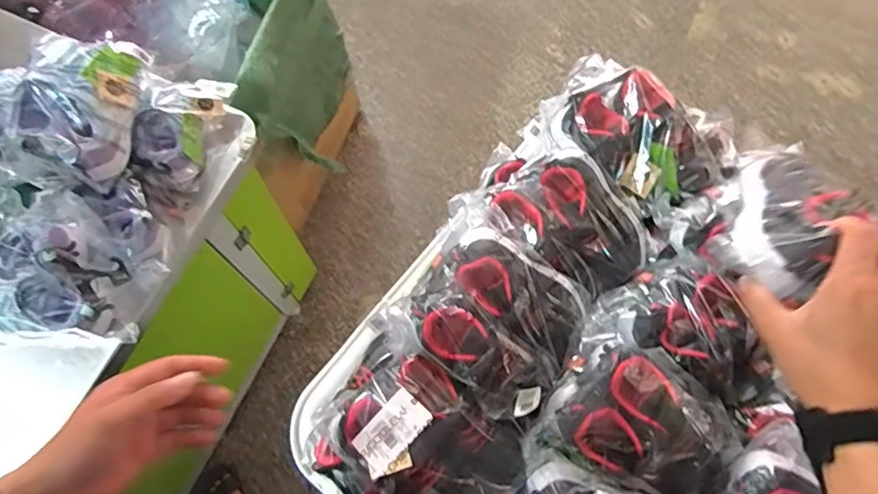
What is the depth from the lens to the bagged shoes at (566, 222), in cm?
68.5
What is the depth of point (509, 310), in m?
0.595
